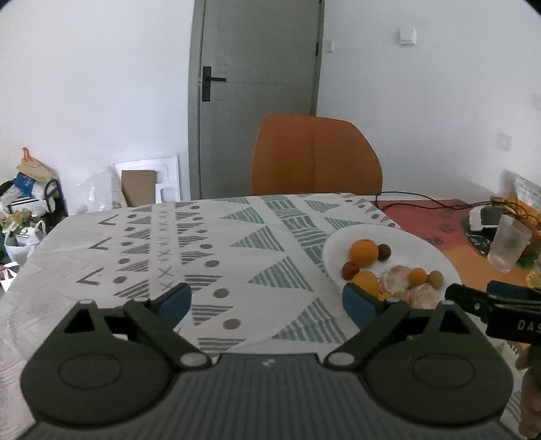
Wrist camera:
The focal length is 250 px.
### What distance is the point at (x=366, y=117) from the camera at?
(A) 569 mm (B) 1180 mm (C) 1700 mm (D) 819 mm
(B)

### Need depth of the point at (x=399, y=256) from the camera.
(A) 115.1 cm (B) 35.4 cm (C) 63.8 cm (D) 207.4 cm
(B)

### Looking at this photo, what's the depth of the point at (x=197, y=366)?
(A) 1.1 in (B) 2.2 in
(B)

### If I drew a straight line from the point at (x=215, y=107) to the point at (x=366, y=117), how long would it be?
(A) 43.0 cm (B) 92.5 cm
(B)

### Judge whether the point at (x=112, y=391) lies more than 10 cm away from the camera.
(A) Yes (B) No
(B)

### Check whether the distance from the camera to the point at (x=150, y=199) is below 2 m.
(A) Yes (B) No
(A)

